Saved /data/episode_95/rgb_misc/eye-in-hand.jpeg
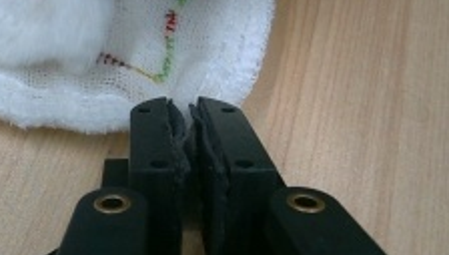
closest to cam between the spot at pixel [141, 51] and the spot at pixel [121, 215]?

the spot at pixel [121, 215]

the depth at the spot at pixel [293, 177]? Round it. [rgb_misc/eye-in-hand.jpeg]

roughly 0.12 m

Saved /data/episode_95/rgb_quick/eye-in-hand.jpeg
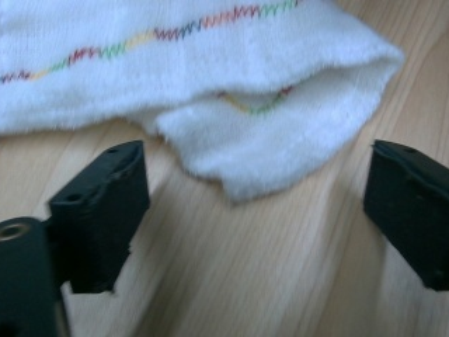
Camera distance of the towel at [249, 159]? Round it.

roughly 0.10 m

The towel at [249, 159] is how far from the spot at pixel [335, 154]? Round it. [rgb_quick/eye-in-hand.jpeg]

roughly 0.03 m

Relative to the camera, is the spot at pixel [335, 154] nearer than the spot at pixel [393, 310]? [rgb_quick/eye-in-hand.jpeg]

no

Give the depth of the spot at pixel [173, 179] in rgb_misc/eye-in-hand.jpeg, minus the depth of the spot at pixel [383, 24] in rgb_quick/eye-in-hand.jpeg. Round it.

-0.07 m

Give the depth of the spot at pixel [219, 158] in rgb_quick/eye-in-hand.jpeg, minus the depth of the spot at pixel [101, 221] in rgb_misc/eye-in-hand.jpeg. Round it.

0.05 m

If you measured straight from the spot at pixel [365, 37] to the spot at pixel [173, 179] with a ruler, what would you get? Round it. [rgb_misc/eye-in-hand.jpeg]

roughly 0.09 m

